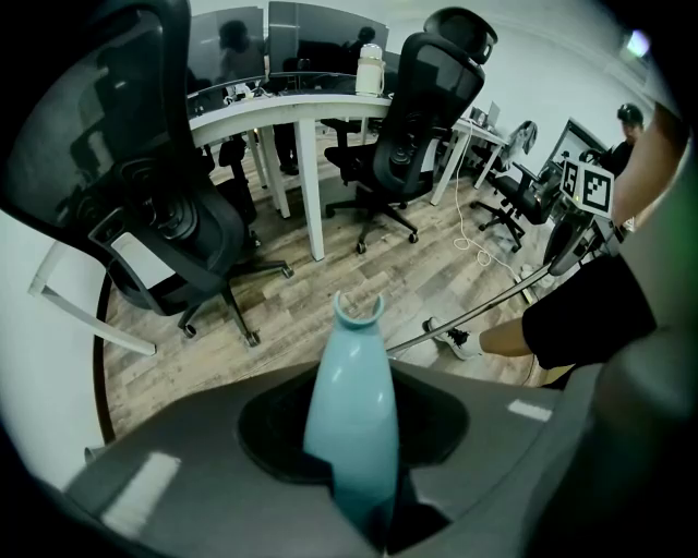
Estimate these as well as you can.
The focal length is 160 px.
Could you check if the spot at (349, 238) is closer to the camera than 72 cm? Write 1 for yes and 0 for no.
0
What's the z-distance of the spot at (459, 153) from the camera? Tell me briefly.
Roughly 92.3 cm from the viewpoint.
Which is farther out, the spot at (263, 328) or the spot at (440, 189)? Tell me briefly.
The more distant is the spot at (440, 189).
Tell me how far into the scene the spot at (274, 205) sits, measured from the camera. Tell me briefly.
Estimated at 119.9 cm.
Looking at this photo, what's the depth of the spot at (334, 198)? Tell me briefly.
The spot at (334, 198) sits about 122.7 cm away.
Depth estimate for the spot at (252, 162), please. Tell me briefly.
Estimated at 176.6 cm.
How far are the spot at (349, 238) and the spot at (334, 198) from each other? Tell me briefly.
Just about 43.2 cm.
